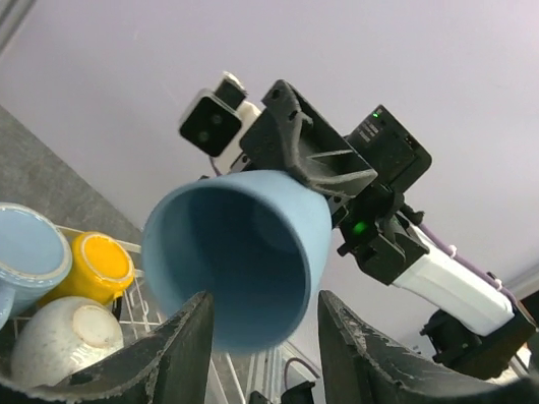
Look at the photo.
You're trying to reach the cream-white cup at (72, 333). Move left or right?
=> left
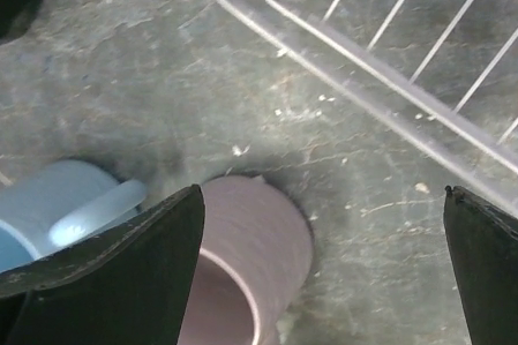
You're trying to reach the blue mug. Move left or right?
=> left
